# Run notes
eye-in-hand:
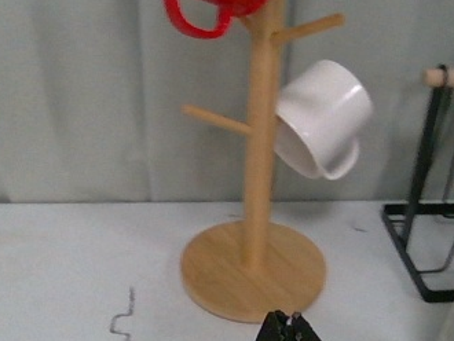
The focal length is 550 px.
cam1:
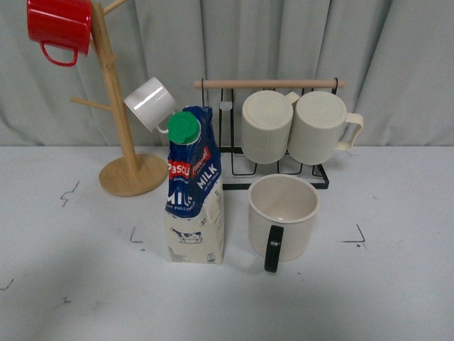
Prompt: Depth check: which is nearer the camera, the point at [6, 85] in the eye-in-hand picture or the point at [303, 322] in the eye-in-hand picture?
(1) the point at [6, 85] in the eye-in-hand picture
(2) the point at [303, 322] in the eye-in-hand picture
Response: 2

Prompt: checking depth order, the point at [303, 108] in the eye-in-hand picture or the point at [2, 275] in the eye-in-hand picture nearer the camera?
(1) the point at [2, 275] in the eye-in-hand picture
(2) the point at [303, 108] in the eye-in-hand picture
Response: 2

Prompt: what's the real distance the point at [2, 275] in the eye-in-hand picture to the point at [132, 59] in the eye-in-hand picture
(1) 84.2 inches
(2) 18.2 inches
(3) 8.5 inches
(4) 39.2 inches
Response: 3

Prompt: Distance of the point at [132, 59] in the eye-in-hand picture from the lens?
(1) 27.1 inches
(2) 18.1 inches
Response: 2

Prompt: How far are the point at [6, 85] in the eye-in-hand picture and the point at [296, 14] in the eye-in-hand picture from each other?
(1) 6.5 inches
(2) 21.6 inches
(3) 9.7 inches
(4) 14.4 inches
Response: 3

